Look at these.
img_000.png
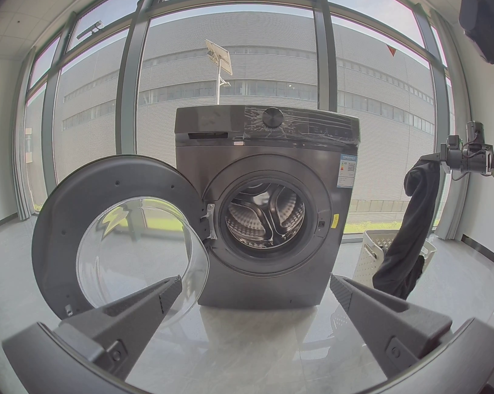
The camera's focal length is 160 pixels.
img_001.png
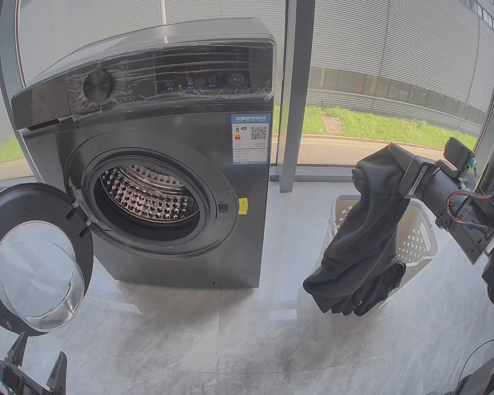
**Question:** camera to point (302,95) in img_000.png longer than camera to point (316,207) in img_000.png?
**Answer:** Yes

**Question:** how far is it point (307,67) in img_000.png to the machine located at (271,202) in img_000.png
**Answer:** 111.5 cm

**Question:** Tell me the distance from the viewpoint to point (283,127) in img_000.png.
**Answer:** 43.3 cm

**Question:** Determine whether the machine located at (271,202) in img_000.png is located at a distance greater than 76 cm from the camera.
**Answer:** No

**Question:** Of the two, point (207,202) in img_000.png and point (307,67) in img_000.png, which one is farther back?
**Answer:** Point (307,67) in img_000.png

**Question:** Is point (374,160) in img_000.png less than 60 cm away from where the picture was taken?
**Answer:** No

